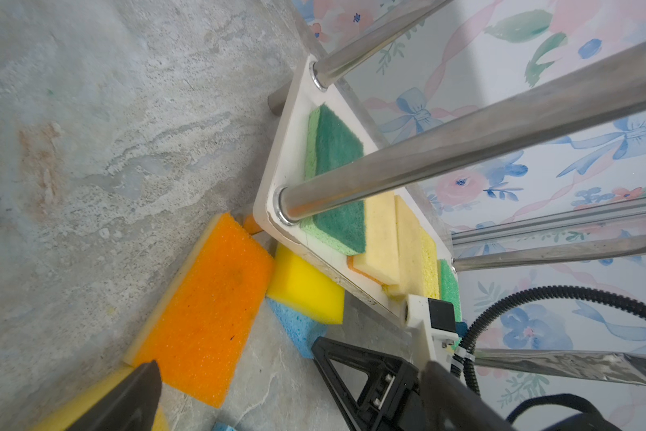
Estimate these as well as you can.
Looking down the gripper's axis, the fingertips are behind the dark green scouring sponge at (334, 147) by 18.5 cm.
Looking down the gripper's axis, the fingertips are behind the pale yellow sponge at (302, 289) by 13.2 cm.
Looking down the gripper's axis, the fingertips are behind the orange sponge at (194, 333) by 7.3 cm.
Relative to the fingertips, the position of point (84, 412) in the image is lower.
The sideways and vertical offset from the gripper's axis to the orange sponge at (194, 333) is 6.3 cm to the left and 5.9 cm down.
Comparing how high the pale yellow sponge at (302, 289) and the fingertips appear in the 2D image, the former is higher.
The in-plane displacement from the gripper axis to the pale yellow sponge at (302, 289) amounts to 1.4 cm to the right and 7.3 cm down.
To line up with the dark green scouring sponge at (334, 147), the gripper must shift right.
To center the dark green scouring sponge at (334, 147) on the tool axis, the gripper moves 4.4 cm to the right and 3.3 cm up.
